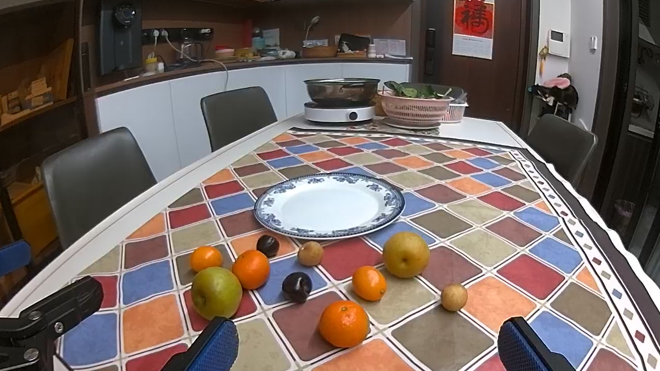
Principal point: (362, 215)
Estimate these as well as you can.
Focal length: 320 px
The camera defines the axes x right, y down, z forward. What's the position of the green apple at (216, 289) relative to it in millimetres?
(-127, 54, 240)
